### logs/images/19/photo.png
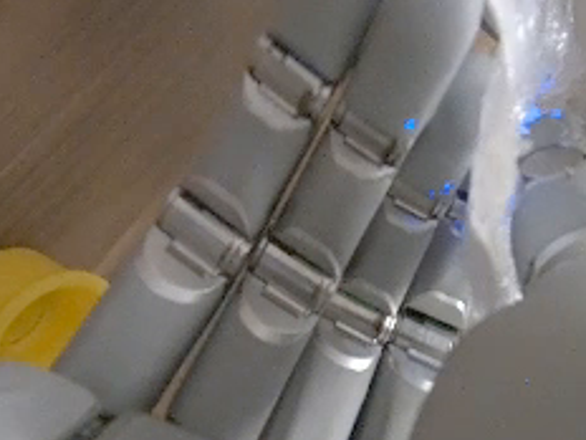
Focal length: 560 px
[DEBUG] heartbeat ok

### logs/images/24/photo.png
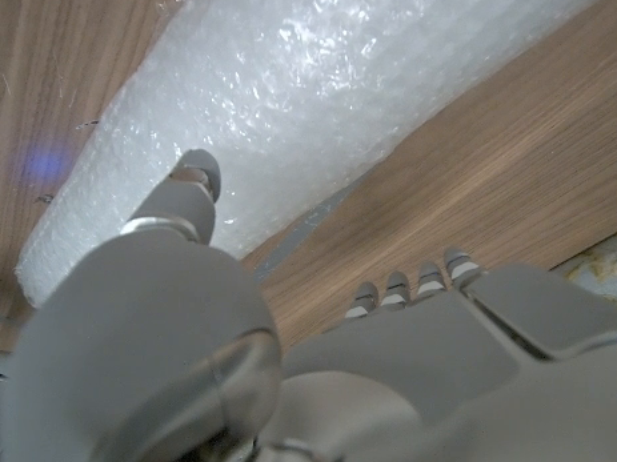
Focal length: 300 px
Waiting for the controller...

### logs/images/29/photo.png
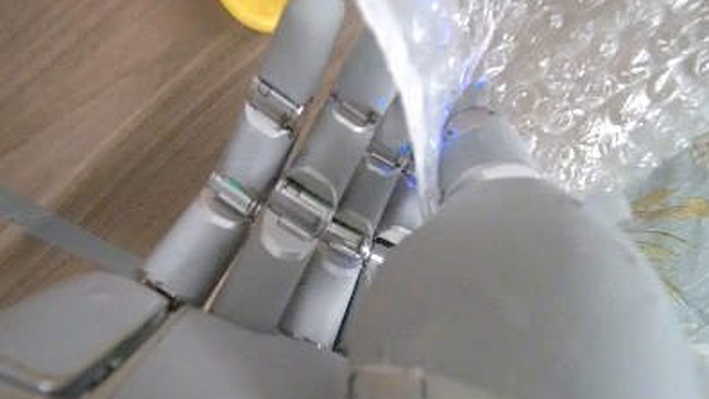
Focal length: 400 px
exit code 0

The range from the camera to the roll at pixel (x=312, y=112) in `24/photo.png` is 0.133 meters.
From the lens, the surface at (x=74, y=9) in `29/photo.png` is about 0.173 meters away.
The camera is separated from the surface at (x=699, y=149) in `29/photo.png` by 0.423 meters.
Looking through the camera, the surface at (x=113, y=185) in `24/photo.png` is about 0.176 meters away.
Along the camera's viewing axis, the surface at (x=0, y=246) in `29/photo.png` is 0.216 meters out.
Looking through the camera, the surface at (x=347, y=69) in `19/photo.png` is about 0.103 meters away.
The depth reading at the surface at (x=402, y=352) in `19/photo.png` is 0.110 meters.
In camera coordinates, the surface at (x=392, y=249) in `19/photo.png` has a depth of 0.109 meters.
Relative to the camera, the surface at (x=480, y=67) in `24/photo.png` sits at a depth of 0.129 meters.
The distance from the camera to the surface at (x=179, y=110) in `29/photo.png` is 0.220 meters.
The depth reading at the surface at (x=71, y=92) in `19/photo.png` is 0.218 meters.
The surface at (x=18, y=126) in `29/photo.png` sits 0.187 meters from the camera.
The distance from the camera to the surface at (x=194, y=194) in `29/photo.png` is 0.256 meters.
